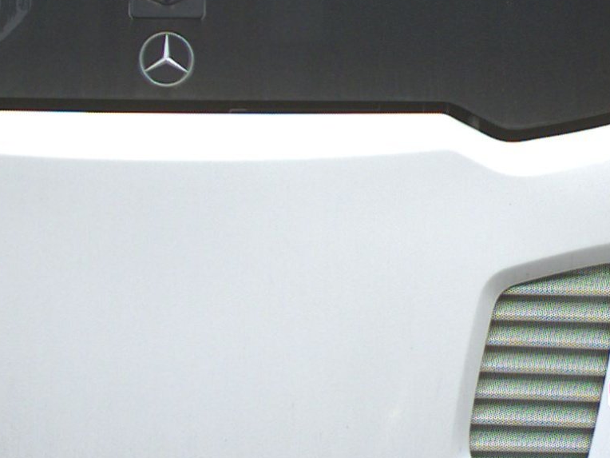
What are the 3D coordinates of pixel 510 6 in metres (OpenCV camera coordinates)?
(0.39, -0.42, 5.19)

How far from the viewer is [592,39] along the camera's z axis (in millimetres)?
5213

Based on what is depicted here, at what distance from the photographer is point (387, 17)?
205 inches

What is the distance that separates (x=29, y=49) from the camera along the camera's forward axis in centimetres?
520

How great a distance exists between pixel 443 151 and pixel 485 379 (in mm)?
436

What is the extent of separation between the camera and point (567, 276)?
17.0 feet

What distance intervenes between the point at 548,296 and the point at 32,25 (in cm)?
111

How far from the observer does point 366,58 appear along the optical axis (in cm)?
523

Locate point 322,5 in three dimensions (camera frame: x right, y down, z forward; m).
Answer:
(0.03, -0.42, 5.18)

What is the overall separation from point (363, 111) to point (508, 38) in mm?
312

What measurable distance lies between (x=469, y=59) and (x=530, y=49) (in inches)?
4.6

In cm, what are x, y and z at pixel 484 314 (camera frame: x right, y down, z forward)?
(36, 17, 545)

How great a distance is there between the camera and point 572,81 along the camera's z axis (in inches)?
206

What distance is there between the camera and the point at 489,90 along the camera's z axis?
5.22 meters

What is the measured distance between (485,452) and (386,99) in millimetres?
692

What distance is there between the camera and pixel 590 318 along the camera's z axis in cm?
524

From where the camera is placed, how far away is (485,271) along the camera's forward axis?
5430mm

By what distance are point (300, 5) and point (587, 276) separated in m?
0.74
